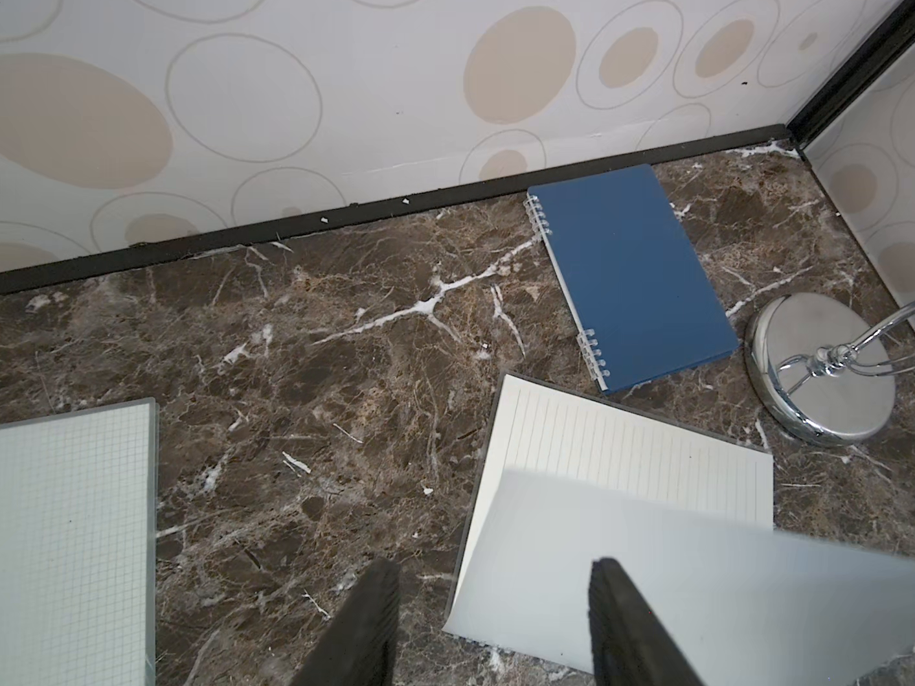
Input: Would pushing the white notebook @ (15, 626) away from the lined top page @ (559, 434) send it rightward in this image? Format: JSON
Output: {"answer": "no"}
Input: If the two objects were slid sideways until they lined up along the camera's line of sight, which would be blocked from view, the white notebook @ (15, 626) or the dark-blue notebook @ (650, 318)? Format: JSON
Output: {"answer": "the dark-blue notebook"}
Input: Adding atmospheric haze in post, where far objects fade toward gray, which of the white notebook @ (15, 626) or the dark-blue notebook @ (650, 318) would fade more toward gray? Format: JSON
Output: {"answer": "the dark-blue notebook"}
Input: In 'from the camera, the lined top page is on the ___ of the white notebook @ (15, 626)', which option is correct, right or left? Format: JSON
Output: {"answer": "right"}
Input: With the picture turned half a revolution, where would the gripper lie relative to the dark-blue notebook @ (650, 318), left or right? Format: JSON
Output: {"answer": "right"}
